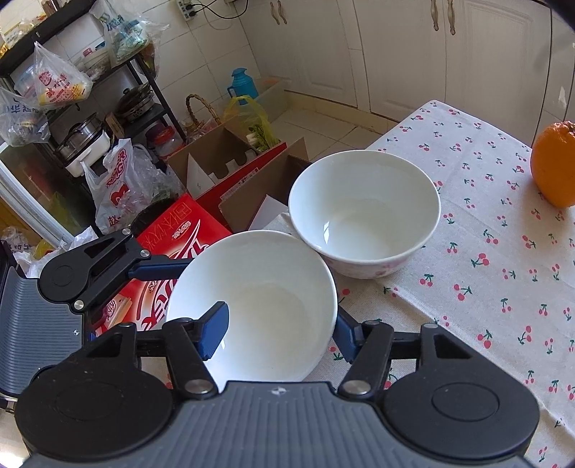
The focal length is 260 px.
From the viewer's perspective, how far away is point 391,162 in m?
0.197

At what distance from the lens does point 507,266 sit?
0.165 meters

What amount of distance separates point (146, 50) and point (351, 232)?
1.156 meters

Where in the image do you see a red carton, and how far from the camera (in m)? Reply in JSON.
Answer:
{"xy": [173, 230], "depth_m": 0.517}

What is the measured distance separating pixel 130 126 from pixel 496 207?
1.418 meters

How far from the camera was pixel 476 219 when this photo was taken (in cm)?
19.8

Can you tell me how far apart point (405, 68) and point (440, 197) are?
0.914 m

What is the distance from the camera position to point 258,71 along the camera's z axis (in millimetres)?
1503

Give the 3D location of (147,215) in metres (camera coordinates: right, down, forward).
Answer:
(-0.469, -0.113, 0.872)

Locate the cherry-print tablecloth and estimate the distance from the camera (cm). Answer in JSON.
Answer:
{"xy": [485, 252], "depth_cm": 17.9}

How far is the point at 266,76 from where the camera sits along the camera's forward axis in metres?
1.505

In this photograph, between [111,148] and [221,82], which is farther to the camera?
[221,82]

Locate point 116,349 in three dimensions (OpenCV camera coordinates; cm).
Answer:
(-5.7, 3.6, 7.6)

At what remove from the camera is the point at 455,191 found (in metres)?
0.220

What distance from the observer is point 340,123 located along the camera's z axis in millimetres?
1303

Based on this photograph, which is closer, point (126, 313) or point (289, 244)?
point (289, 244)

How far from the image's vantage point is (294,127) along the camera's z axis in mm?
1387

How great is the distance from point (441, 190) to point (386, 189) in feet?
0.246

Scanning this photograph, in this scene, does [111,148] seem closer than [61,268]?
No
